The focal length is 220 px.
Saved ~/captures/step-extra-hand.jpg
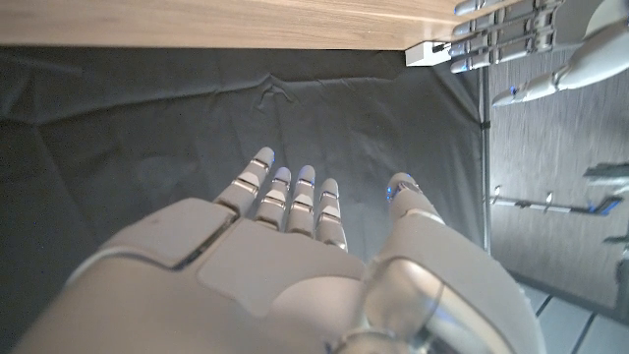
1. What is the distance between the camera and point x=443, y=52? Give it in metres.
0.650
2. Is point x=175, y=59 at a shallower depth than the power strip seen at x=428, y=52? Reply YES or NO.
YES
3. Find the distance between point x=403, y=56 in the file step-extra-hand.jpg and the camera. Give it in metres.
0.664
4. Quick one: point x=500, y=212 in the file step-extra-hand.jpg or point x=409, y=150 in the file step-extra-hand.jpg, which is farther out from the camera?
point x=500, y=212 in the file step-extra-hand.jpg
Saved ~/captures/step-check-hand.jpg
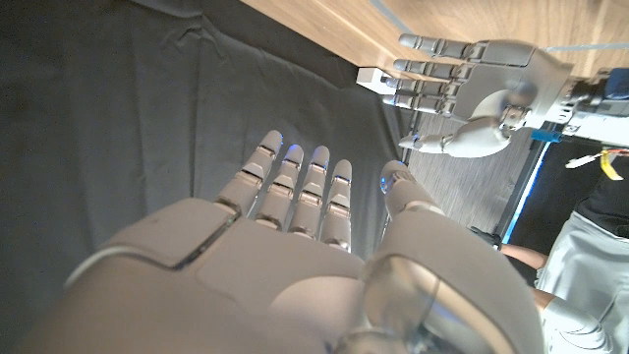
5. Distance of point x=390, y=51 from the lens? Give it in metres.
0.512
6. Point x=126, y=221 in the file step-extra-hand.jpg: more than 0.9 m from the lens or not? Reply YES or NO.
NO
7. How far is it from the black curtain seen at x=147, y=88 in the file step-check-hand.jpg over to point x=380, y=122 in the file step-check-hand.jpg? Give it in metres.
0.676
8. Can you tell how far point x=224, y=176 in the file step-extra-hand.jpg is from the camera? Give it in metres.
0.471
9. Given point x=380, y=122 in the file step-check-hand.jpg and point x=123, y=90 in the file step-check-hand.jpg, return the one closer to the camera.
point x=123, y=90 in the file step-check-hand.jpg
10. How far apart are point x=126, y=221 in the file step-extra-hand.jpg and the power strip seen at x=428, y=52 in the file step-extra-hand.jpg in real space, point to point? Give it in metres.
0.836
